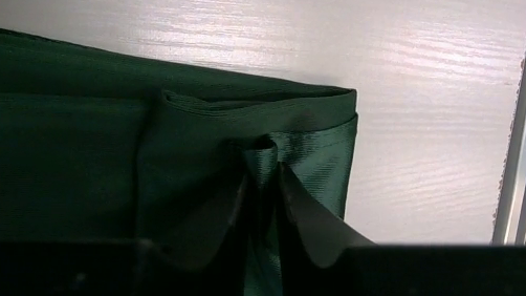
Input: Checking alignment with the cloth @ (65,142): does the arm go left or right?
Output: left
